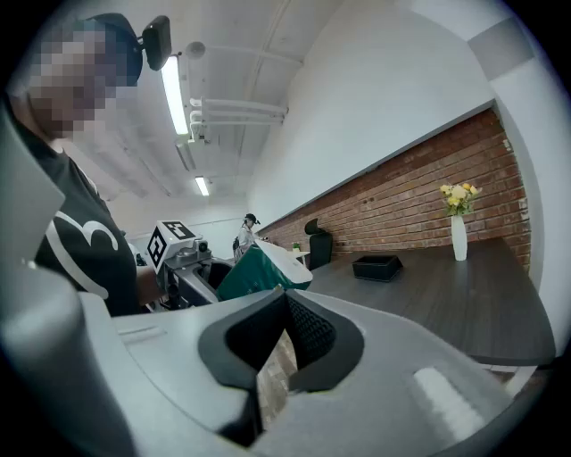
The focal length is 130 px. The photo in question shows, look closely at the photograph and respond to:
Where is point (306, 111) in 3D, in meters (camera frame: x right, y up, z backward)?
(0.230, 1.317, -1.264)

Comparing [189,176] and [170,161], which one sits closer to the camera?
[170,161]

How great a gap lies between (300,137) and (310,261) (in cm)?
157.5

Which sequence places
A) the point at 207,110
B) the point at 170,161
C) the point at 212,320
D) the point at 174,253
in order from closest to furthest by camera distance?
the point at 212,320, the point at 174,253, the point at 207,110, the point at 170,161

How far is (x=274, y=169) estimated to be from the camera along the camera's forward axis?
7.636 feet

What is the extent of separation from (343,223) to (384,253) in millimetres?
542

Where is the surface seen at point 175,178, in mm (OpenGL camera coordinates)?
(-3189, 1347, -3113)

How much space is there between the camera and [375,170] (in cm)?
91.9

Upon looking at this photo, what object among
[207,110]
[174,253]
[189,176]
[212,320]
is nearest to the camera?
[212,320]

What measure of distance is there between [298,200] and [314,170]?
50.2 centimetres

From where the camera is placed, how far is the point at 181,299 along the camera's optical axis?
0.519ft

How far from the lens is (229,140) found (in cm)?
232.1

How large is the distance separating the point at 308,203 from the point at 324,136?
2.595 ft

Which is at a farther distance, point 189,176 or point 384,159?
point 189,176

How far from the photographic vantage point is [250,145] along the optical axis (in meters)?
2.571

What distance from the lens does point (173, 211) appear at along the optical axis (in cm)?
379.0

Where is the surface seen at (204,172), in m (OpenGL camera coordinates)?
(-2.052, 1.337, -2.963)

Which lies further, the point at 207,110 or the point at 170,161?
the point at 170,161

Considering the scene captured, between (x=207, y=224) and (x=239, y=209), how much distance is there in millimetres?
1209

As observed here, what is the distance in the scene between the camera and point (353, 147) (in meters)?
0.915

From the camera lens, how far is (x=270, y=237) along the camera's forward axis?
144.78 inches

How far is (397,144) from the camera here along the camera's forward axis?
621 millimetres

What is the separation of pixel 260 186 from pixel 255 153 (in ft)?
2.676
